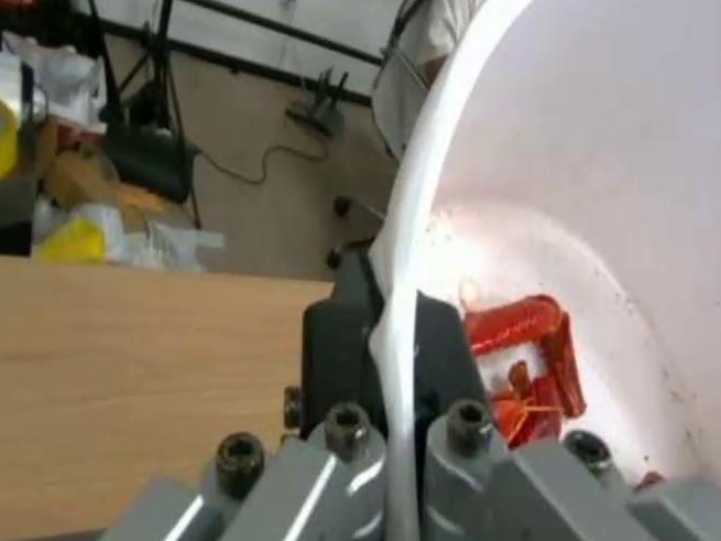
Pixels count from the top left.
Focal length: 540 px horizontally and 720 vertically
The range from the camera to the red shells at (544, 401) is 0.210 m.
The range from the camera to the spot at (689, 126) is 0.212 m.
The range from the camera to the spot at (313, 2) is 2.929 m.
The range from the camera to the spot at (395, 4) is 3.130 m.
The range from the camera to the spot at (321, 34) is 3.034 m.
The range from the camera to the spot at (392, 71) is 2.115 m.
